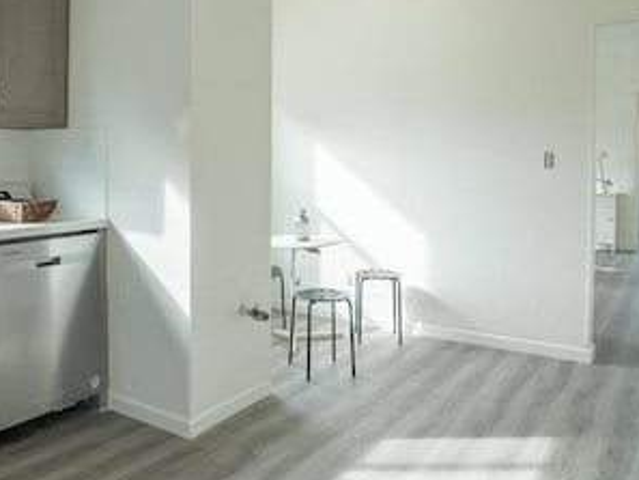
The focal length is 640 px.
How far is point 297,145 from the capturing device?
5.26 metres

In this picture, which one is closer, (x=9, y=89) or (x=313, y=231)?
(x=9, y=89)

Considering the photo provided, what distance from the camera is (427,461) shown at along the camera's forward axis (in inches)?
115

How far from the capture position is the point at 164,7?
285 cm

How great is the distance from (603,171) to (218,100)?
319 inches

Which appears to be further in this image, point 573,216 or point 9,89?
point 573,216

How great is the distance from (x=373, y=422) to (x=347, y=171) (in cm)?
226

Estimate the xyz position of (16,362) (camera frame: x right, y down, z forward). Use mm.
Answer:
(-1373, 553, 2789)

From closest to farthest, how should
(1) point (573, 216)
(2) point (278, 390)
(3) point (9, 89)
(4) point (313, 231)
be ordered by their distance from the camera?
(3) point (9, 89) < (2) point (278, 390) < (1) point (573, 216) < (4) point (313, 231)

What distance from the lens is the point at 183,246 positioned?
2949 mm

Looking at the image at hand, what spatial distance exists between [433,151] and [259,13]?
1.88m

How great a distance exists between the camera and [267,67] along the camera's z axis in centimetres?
337

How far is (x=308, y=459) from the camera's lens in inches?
113

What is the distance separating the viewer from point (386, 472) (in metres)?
2.79

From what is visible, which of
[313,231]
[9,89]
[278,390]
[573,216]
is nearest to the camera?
[9,89]

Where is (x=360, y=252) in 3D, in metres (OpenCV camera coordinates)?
(0.29, 0.08, 5.07)

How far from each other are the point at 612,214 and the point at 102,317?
7750mm

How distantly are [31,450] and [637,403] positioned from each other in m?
3.05

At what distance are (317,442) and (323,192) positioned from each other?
2.51 m

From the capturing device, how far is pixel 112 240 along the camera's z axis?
3158 mm

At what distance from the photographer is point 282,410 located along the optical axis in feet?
11.1

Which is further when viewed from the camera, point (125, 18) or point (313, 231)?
point (313, 231)

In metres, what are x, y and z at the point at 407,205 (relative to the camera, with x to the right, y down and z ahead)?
(0.62, -0.27, 4.82)
